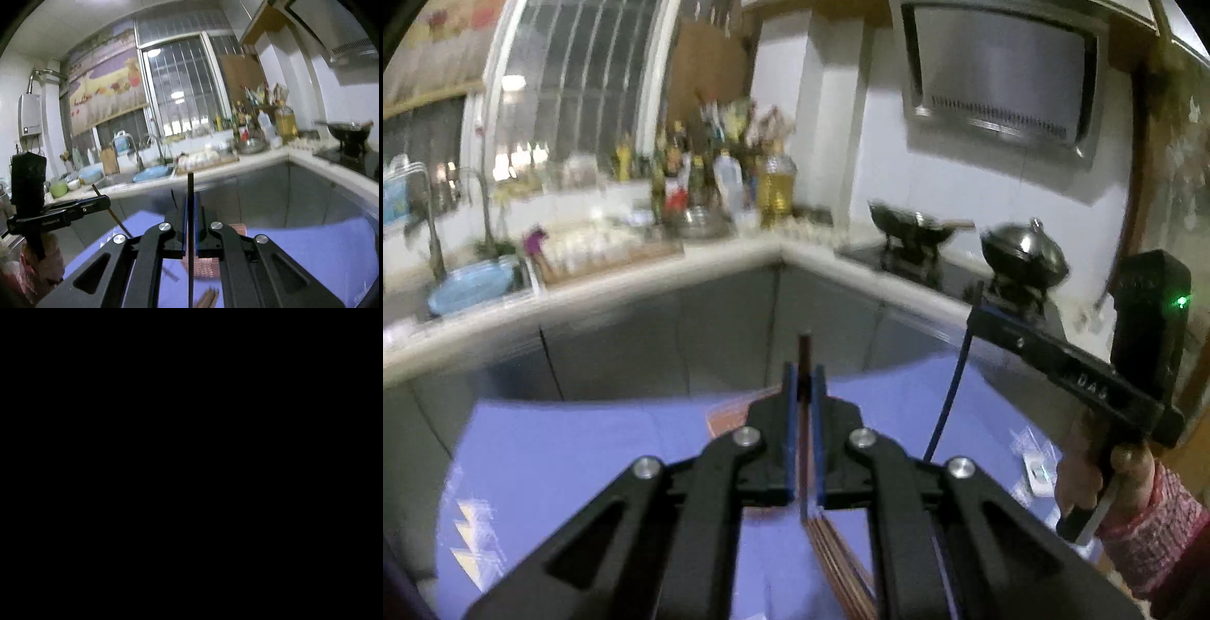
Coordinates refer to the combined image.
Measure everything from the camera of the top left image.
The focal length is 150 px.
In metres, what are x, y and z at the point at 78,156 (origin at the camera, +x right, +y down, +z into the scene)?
(-1.360, -0.068, 1.366)

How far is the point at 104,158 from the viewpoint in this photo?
1.31 meters

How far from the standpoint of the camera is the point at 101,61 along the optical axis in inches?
44.74

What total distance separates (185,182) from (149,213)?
10.21 inches

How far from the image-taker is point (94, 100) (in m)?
1.24

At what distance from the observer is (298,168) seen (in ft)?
2.21

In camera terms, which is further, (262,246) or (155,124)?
(155,124)

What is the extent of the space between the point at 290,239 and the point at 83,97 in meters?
2.05

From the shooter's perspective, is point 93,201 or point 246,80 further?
point 246,80

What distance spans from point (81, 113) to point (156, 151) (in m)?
1.05

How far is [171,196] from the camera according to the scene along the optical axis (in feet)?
2.72

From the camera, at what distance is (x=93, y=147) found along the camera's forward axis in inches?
53.95

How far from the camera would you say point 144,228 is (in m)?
0.58

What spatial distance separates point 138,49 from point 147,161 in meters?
1.22

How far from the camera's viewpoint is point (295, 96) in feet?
2.89

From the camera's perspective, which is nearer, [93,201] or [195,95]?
[93,201]

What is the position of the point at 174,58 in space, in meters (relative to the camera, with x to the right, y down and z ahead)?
(-0.190, -1.153, 1.315)
